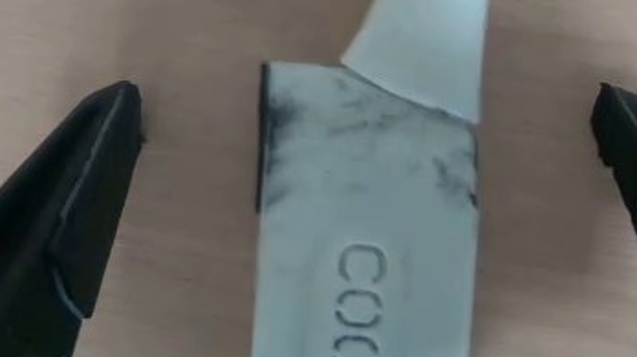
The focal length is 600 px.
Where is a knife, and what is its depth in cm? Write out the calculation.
Location: (368, 136)
Edges: (261, 106), (472, 125)
Span in pixels = √((472 - 261)² + (125 - 106)²) = 212 px
True span ≈ 4.6 cm
Depth = focal length × true span / span in pixels = 600 × 4.6 / 212 = 13.0 cm
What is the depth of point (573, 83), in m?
0.145
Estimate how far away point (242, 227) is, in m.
0.141
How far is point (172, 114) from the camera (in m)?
0.144
